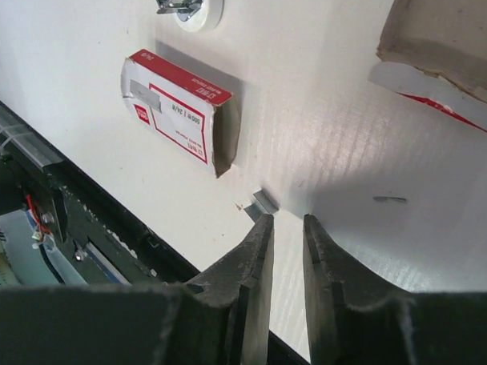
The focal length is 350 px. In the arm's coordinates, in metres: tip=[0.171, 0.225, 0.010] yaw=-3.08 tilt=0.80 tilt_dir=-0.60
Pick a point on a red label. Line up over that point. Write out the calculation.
Red label: pixel (141, 112)
Where the gripper would land: (298, 214)
Error right in the picture: about -0.095 m
Error up in the picture: about 0.035 m
Picture right, in the arm's axes = (cos(yaw), sin(yaw)) = (cos(-3.08), sin(-3.08)) = (-0.998, -0.062)
Picture up, in the arm's axes = (-sin(yaw), cos(yaw)) = (0.062, -0.998)
Move = error right * picture right + error up * picture up = -0.095 * (-0.998, -0.062) + 0.035 * (0.062, -0.998) = (0.097, -0.029) m
New position = tip + move = (0.171, 0.225) + (0.097, -0.029) = (0.268, 0.196) m
Length of the move = sqrt(0.097^2 + (-0.029)^2) = 0.101 m
Lined up before moving (within 0.02 m)? 0.101 >= 0.02, so no
